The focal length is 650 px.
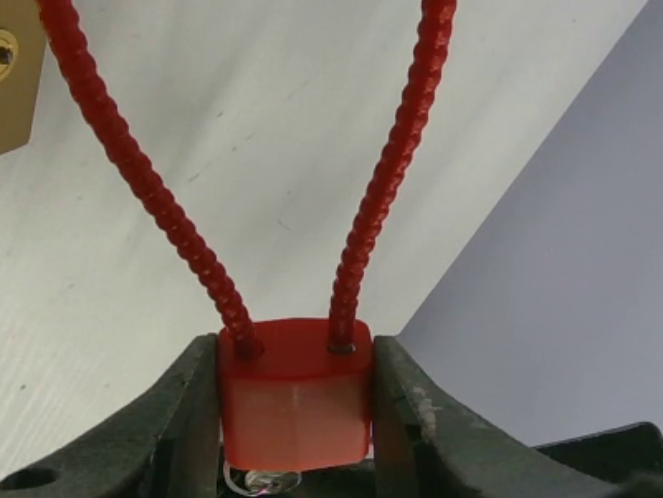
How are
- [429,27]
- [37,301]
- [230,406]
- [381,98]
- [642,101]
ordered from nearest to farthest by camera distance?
[429,27], [230,406], [37,301], [381,98], [642,101]

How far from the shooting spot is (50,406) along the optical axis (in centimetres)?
24.6

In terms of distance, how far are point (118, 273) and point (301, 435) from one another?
11.7cm

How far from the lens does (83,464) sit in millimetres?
76

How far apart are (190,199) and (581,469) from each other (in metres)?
0.158

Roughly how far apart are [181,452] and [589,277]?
63.4 cm

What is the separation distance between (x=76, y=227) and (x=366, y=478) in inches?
4.66

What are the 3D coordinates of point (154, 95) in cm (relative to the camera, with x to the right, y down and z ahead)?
(-5.0, -4.4, 18.2)

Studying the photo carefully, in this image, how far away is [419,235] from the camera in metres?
0.498

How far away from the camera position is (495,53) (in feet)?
1.224

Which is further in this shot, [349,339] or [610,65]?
[610,65]

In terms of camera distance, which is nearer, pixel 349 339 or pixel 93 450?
pixel 93 450

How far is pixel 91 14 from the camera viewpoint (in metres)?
0.149

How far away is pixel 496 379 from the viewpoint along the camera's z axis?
699mm

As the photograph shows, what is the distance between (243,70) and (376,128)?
117 millimetres

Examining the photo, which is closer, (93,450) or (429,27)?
(93,450)

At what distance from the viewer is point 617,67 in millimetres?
640

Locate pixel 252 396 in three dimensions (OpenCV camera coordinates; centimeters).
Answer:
(-1.6, 3.0, 12.9)

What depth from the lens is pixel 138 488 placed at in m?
0.067

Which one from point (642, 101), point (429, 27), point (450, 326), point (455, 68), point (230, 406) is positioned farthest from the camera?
point (450, 326)

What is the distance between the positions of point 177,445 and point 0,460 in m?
0.198

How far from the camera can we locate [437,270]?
64.1 cm

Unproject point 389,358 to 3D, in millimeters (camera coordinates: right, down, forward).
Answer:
(11, 21, 123)
